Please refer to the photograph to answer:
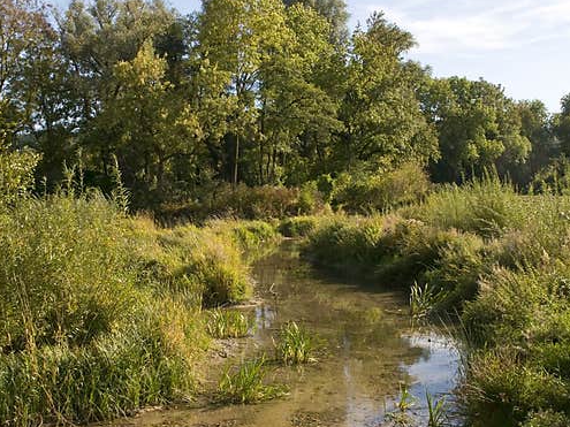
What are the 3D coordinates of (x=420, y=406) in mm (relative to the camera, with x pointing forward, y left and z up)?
(8416, -1692, -2406)

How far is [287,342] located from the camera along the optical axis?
10.6 m

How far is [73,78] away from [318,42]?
1431cm

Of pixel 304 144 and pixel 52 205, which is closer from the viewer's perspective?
pixel 52 205

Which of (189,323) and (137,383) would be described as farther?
(189,323)

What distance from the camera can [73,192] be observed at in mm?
10003

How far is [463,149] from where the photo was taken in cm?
5849

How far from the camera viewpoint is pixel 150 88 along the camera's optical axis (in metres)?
32.7

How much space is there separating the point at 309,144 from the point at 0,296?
1356 inches

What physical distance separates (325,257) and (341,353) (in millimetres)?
11133

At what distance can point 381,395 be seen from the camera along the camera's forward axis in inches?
351

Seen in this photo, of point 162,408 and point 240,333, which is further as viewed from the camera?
point 240,333

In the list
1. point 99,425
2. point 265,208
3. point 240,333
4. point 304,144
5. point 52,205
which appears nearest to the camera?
point 99,425

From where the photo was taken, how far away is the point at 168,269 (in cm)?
1502

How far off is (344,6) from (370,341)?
41119 millimetres

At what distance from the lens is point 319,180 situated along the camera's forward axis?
122 feet

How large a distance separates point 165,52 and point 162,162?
6.56 meters

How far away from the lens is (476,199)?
1778 centimetres

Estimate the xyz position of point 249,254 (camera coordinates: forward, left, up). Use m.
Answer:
(22.45, 1.17, -1.37)

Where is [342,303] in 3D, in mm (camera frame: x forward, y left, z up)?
(15197, -1278, -2000)

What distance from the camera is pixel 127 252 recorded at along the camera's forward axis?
10423 millimetres

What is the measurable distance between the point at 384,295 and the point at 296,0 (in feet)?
117

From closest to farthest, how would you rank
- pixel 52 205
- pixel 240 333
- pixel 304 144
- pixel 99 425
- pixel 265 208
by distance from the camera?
pixel 99 425 → pixel 52 205 → pixel 240 333 → pixel 265 208 → pixel 304 144
